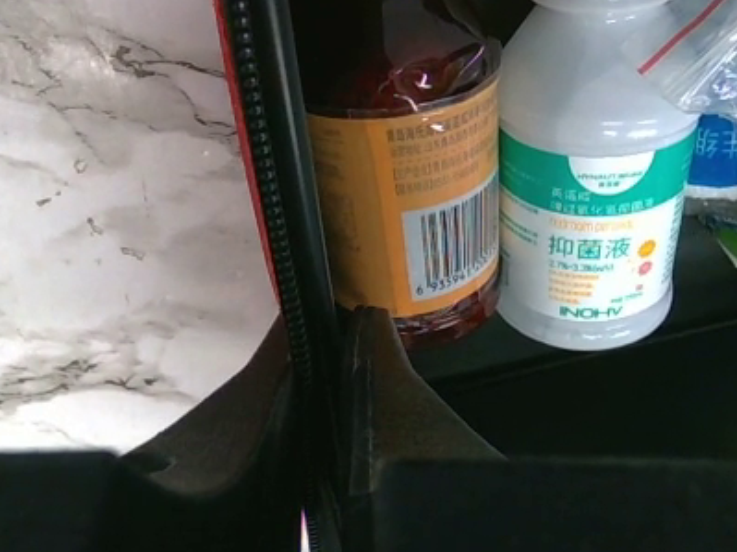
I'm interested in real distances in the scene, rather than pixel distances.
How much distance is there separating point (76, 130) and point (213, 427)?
11.0cm

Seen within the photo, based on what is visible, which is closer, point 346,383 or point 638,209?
point 346,383

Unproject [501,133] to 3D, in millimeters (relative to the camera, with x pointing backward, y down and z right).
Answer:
(-154, -31, 29)

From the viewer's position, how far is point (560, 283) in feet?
0.539

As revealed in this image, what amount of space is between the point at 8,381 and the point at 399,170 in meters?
0.143

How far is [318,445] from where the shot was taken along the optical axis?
102 mm

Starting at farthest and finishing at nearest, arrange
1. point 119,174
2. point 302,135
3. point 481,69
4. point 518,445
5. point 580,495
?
point 518,445 → point 119,174 → point 481,69 → point 302,135 → point 580,495

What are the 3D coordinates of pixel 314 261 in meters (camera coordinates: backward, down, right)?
(-0.098, -0.002, -0.007)

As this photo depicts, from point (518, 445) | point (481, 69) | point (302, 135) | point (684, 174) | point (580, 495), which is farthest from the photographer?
point (518, 445)

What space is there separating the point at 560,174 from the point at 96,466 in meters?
0.128

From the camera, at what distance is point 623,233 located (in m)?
0.153

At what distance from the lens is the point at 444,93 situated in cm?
12.8

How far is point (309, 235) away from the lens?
0.314 feet

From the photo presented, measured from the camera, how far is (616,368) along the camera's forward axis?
220mm

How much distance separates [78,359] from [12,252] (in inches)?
1.59

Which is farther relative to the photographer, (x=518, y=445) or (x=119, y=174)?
(x=518, y=445)

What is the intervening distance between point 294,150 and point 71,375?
0.504 ft

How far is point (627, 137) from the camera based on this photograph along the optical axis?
139 millimetres

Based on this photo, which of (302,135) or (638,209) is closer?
(302,135)

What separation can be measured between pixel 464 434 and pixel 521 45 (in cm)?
9.1

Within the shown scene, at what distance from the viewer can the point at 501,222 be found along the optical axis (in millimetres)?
168

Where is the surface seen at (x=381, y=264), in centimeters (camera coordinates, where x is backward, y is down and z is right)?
(-14.9, -0.2, 0.3)

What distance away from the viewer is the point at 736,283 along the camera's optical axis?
0.220 m
